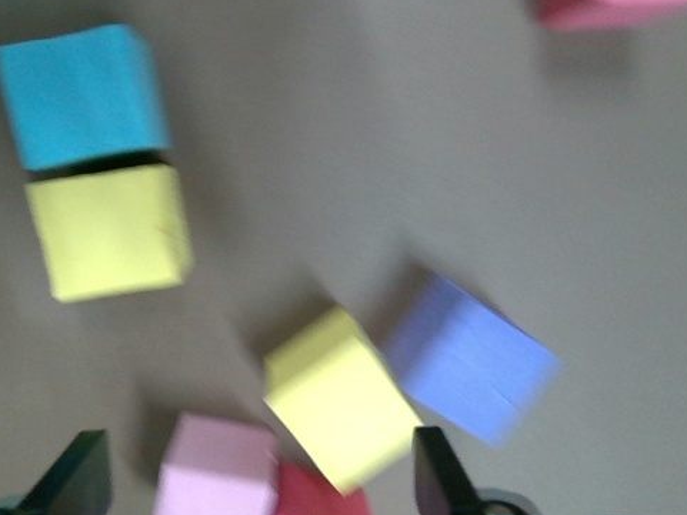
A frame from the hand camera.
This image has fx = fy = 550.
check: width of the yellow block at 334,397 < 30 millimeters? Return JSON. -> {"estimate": false}
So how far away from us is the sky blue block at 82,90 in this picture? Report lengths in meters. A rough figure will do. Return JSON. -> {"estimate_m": 0.26}
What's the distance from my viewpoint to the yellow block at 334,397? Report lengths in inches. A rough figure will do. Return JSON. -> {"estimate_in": 12}
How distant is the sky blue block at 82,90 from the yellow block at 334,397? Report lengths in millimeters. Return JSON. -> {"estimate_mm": 201}
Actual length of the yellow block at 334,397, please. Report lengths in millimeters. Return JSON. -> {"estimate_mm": 90}
